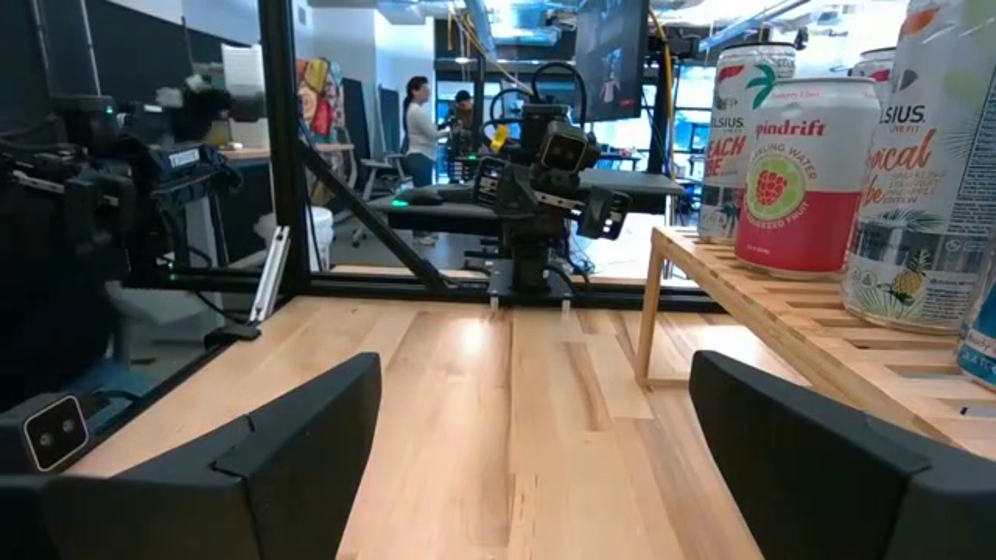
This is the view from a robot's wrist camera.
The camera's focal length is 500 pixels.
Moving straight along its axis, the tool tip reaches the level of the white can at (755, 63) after 12in.
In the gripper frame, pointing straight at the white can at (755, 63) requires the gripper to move up.
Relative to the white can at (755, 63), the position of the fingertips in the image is lower.
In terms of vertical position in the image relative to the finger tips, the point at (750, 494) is further down.
